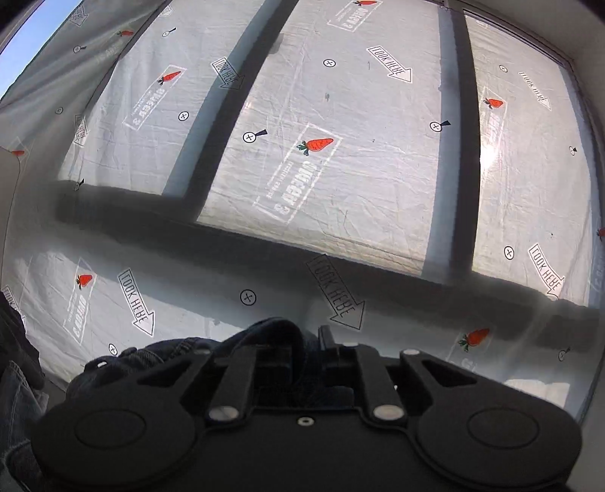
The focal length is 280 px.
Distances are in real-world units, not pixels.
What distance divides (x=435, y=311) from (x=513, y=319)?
0.191 metres

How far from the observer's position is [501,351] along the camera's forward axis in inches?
18.30

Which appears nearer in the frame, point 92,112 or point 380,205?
point 380,205

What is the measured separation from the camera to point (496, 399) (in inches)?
2.10

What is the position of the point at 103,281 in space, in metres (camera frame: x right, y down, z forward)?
(-0.492, 0.045, 0.545)

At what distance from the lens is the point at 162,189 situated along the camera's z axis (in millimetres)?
547

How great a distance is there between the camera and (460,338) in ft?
1.558

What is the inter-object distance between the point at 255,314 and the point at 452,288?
37.1cm

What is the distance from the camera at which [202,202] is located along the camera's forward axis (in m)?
0.538

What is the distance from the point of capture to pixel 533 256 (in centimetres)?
47.7

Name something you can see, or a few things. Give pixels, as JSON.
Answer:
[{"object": "printed window sheet", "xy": [340, 170]}]

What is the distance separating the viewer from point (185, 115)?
0.560 m

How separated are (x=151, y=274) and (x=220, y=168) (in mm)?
264

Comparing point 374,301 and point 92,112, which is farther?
point 92,112

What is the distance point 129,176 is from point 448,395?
2.376 feet

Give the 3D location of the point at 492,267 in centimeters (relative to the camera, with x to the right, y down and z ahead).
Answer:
(36.7, 1.0, 48.4)

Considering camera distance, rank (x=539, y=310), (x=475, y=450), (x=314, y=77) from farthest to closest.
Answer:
(x=314, y=77)
(x=539, y=310)
(x=475, y=450)

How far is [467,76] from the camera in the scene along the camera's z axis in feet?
1.717
